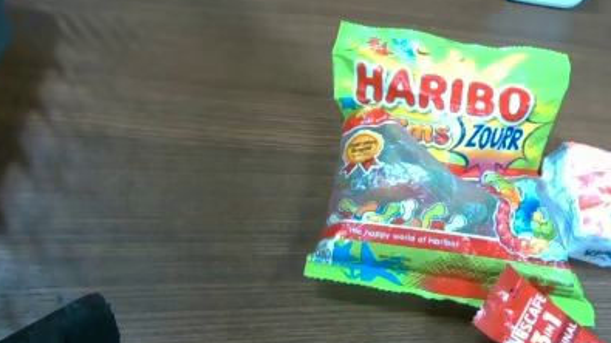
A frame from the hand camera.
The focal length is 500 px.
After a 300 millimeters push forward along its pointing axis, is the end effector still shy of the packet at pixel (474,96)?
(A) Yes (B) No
(B)
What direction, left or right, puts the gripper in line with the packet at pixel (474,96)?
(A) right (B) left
(A)
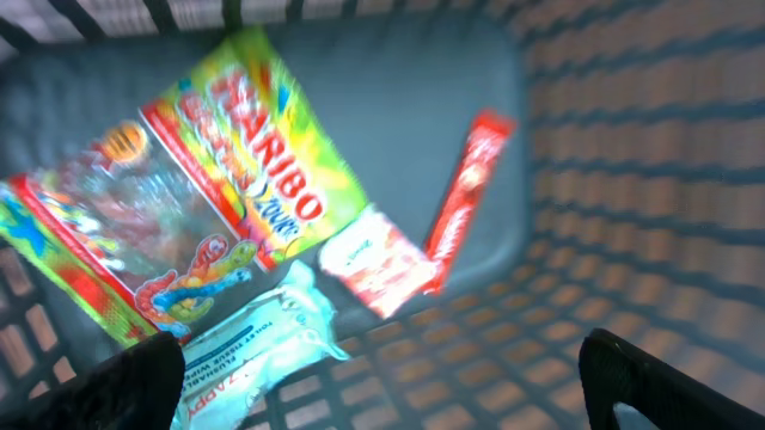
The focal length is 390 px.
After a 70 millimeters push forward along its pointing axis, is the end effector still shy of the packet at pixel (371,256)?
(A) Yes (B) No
(A)
